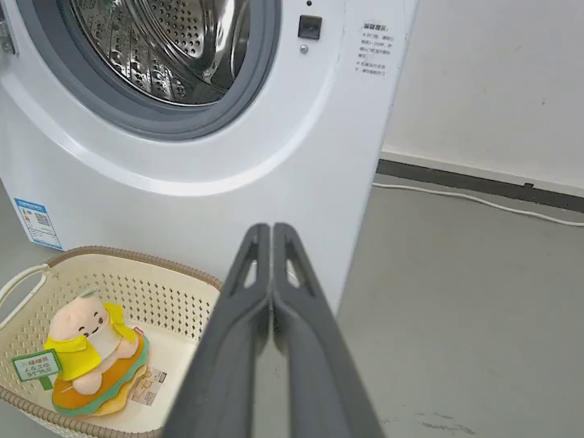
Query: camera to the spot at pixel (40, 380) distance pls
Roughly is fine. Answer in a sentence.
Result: That's 47 centimeters.
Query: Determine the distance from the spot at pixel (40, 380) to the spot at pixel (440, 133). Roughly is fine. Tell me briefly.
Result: About 93 centimeters, straight-line.
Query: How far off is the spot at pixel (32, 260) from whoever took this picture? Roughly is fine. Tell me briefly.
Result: Estimated at 75 centimeters.
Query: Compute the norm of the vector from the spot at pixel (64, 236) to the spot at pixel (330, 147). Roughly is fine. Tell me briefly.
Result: Around 53 centimeters, point to point.
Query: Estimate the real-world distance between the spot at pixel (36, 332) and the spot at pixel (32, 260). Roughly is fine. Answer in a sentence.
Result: I'd say 27 centimeters.
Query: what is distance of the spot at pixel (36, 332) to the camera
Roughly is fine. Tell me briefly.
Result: Close to 54 centimeters.
